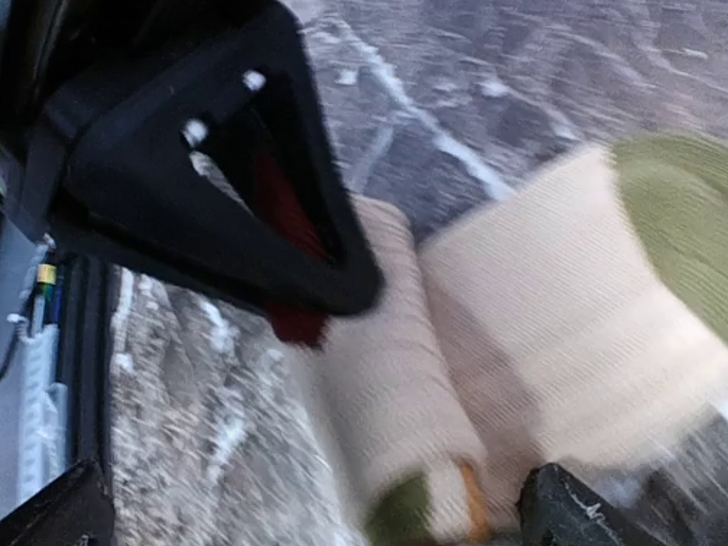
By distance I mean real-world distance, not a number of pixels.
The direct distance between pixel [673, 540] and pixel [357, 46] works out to 21.1 cm.
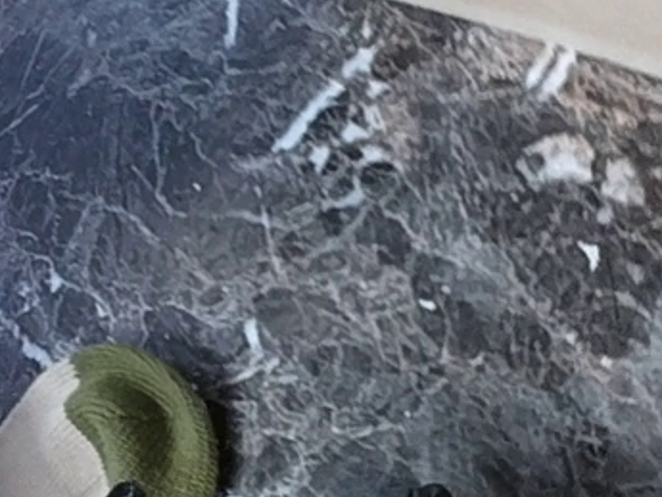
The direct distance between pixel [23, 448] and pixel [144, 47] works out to 15.6 cm.
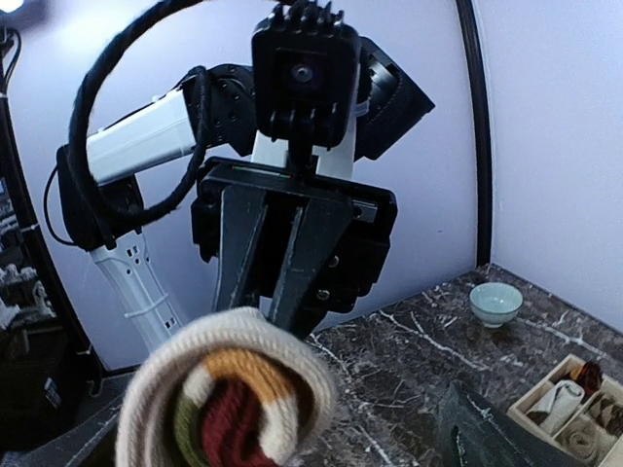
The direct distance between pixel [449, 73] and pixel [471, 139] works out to 17.6 cm.
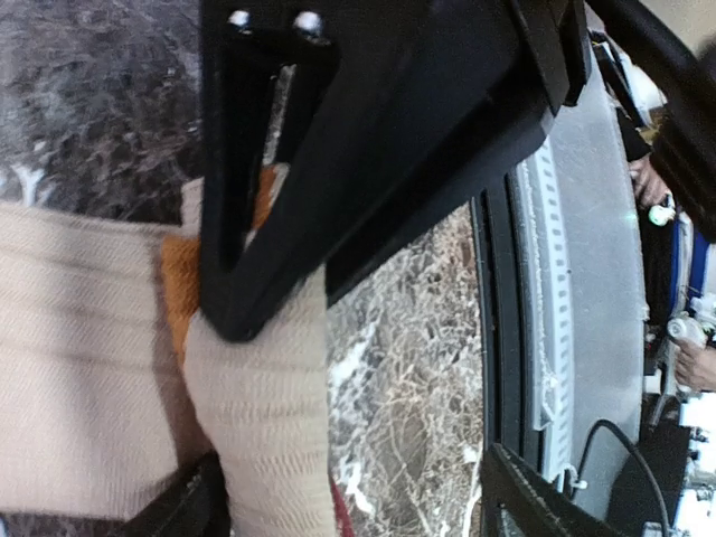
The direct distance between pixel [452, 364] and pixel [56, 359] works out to 14.9 cm.
